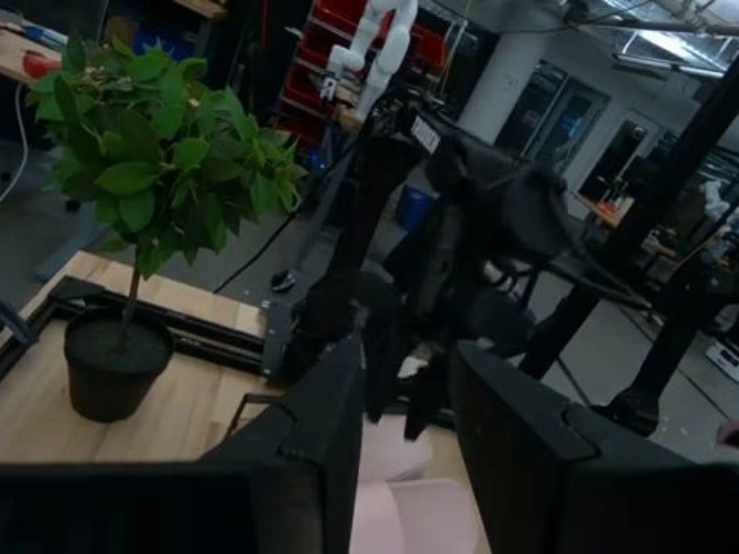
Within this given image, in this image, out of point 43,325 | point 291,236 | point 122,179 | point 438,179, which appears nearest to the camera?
point 122,179

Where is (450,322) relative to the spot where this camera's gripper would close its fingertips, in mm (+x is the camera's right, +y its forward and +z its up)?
(58, 302, -17)

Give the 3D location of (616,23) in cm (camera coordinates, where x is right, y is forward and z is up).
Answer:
(255.0, 517.0, 261.7)

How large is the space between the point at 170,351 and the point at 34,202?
8.347ft

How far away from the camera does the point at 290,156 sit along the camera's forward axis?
1.659ft

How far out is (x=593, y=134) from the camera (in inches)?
215.13

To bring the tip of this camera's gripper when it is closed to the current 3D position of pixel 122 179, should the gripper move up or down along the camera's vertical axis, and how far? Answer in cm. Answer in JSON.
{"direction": "up", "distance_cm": 9.5}

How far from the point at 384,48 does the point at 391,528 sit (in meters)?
2.287

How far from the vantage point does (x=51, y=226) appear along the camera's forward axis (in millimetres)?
2483

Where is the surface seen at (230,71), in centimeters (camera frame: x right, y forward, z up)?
(-125.1, 445.0, 184.1)

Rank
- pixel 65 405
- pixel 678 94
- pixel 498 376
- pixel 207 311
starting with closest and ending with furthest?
1. pixel 498 376
2. pixel 65 405
3. pixel 207 311
4. pixel 678 94

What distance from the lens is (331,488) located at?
2.64 inches

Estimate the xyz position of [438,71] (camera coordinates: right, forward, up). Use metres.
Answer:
(0.605, 4.442, 1.824)

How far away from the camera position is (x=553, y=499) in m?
0.062

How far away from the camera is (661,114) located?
209.83 inches

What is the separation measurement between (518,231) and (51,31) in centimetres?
262.0

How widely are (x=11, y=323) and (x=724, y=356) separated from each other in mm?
5923

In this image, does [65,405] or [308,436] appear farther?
[65,405]

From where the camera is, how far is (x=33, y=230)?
7.855ft

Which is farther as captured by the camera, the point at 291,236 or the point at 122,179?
the point at 291,236

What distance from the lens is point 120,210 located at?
393mm

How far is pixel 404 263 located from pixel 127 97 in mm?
270

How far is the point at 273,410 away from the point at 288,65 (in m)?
4.708

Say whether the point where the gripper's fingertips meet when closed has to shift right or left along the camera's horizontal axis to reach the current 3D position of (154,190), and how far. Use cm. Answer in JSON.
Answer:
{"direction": "left", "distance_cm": 18.2}

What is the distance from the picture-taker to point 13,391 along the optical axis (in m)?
0.579

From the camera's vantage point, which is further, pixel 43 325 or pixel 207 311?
pixel 207 311

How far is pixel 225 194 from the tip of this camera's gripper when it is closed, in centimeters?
37.0
